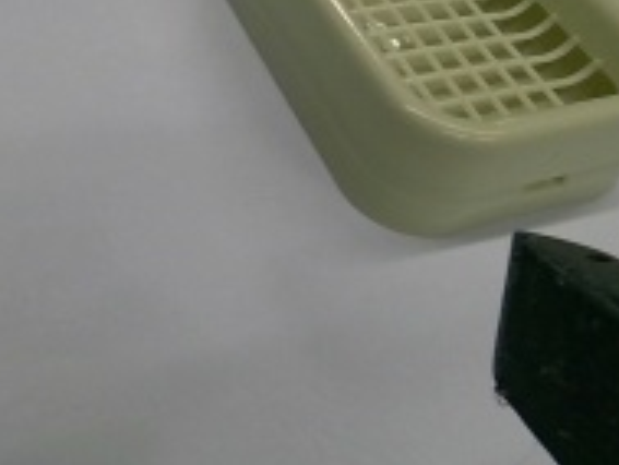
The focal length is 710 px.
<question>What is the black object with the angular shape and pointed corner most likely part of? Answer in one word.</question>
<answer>Gripper</answer>
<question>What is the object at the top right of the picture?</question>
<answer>A pale green plastic dish with a grid, likely a soap dish</answer>
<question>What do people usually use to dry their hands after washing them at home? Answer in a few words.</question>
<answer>A hand towel</answer>
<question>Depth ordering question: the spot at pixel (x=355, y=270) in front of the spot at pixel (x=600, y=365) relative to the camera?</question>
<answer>nope</answer>
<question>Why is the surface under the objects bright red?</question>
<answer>It isn't red; it's pale grey or white.</answer>
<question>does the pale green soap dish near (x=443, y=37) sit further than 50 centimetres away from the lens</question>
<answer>nope</answer>
